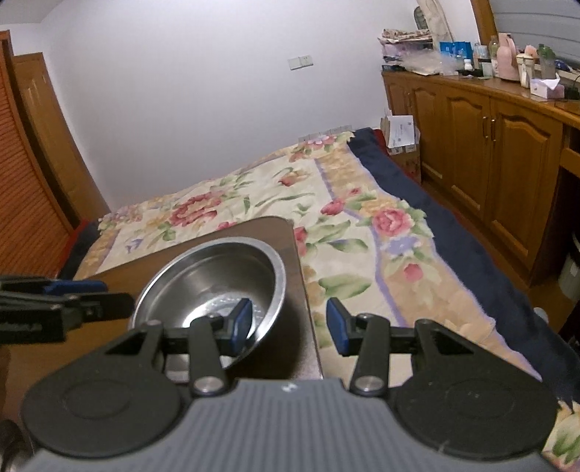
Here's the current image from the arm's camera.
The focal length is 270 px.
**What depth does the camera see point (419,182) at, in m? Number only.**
1.700

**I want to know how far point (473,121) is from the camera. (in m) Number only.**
0.936

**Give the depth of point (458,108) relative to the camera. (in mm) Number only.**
1014

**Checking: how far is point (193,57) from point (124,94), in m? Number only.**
0.601

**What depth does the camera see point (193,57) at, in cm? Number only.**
152.7

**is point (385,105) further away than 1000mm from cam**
Yep.

